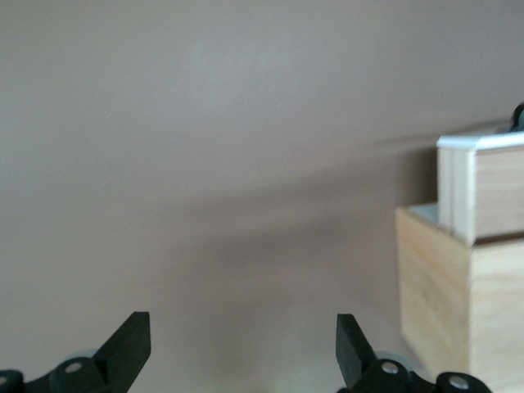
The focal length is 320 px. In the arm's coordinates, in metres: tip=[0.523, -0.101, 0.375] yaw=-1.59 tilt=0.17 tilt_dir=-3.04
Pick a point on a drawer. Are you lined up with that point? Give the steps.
Drawer: at (494, 188)
Going straight down, the gripper lands at: (253, 179)
Offset right in the image ~ 0.305 m
Offset up in the image ~ 0.009 m, ignoring height (the point only appears below the landing spot because of the viewpoint)
Image right, in the arm's axes = (cos(yaw), sin(yaw)) = (cos(-1.59), sin(-1.59)) = (-0.019, -1.000)
Image up, in the arm's axes = (-sin(yaw), cos(yaw)) = (1.000, -0.019)
Move = offset right * image right + offset up * image up = 0.305 * (-0.019, -1.000) + 0.009 * (1.000, -0.019) = (0.003, -0.305) m
Target = tip + move = (0.523, -0.101) + (0.003, -0.305) = (0.526, -0.406) m
Length of the move = sqrt(0.003**2 + (-0.305)**2) = 0.305 m
Lined up (within 0.02 m)? 0.305 >= 0.02, so no
